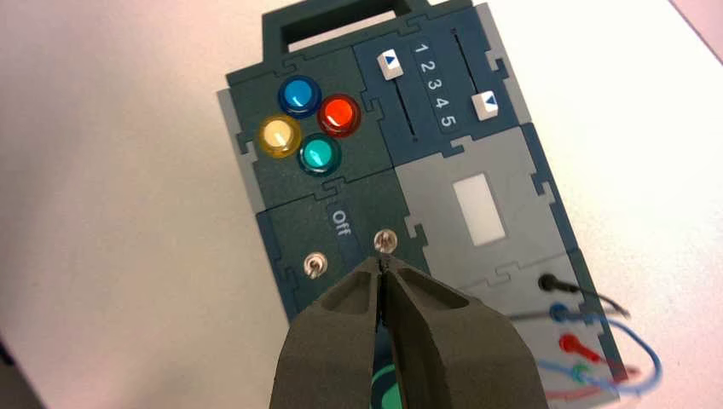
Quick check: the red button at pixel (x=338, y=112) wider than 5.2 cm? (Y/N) N
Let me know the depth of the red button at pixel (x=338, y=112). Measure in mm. 264
